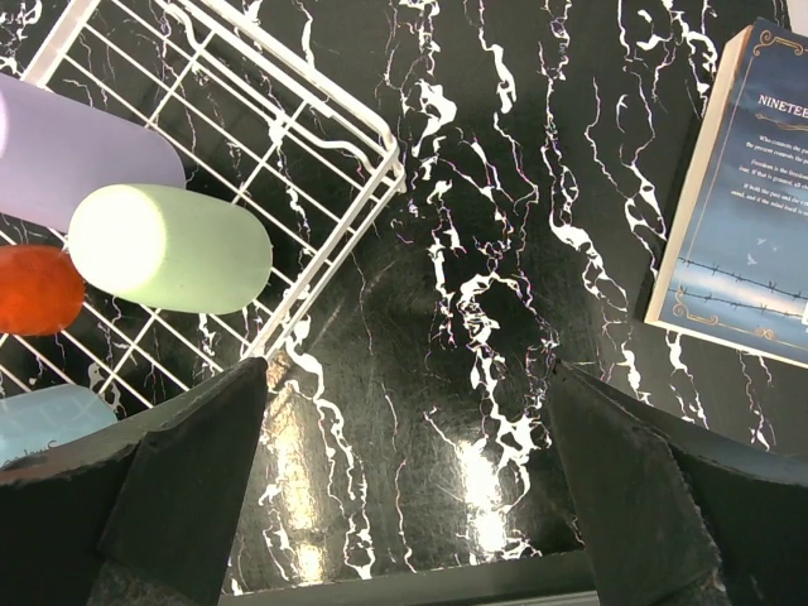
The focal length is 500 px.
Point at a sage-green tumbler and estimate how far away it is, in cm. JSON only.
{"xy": [164, 246], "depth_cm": 23.6}
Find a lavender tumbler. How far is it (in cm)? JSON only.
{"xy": [66, 148], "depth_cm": 25.7}
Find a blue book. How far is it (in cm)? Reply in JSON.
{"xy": [730, 287], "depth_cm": 33.4}
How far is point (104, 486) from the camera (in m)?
0.072
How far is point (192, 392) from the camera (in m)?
0.117
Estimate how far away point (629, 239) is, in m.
0.360
